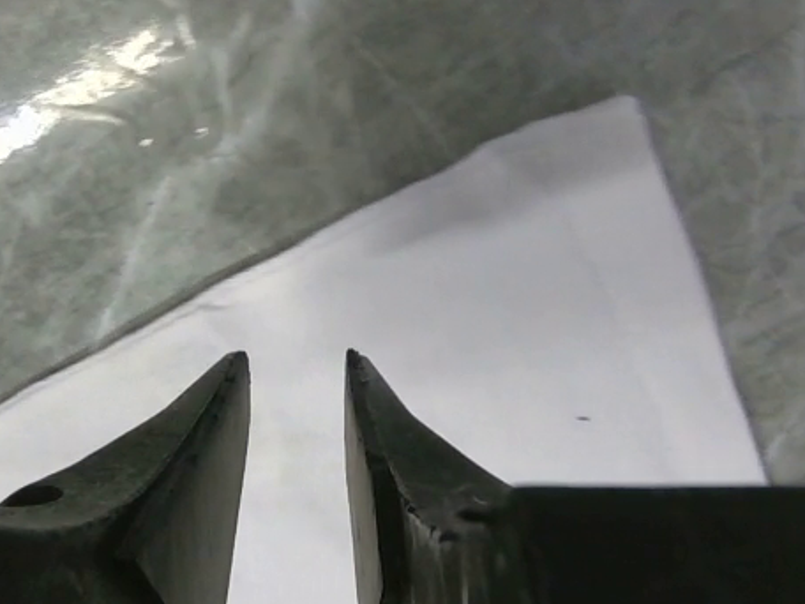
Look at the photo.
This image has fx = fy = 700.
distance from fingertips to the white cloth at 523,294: 68 millimeters
